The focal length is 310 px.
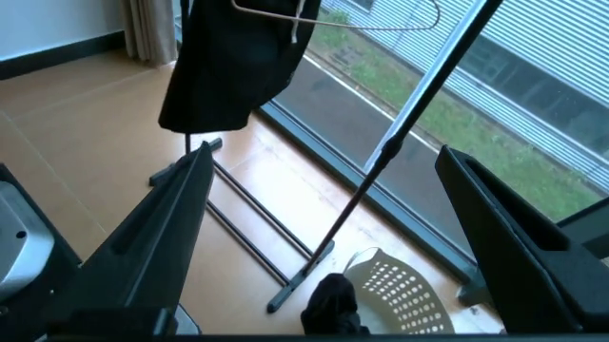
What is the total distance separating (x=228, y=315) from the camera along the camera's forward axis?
1.103 metres

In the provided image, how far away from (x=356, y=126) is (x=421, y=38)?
555 millimetres

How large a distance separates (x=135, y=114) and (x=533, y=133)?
1743 mm

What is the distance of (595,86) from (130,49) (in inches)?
83.66

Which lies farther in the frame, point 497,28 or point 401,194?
point 401,194

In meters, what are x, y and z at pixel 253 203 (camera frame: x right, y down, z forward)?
(-0.218, 0.139, 1.380)

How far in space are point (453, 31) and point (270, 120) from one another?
978mm

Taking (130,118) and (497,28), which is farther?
(130,118)

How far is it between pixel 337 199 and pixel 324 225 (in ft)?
0.536

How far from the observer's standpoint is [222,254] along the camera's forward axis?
1223 millimetres

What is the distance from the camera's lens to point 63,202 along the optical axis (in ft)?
3.884

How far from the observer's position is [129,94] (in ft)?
5.238

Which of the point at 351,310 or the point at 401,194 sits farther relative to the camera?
the point at 401,194

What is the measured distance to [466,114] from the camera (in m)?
1.226

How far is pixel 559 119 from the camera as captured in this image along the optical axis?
104.5 centimetres

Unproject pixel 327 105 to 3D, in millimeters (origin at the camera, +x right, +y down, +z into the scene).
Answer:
(134, -352, 1617)

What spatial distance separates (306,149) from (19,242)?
4.613 ft

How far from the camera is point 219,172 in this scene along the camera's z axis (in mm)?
1439

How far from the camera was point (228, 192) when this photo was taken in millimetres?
1396

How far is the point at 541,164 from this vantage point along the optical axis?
117.1 centimetres

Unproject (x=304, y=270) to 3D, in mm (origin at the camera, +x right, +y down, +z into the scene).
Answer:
(11, 392, 1235)
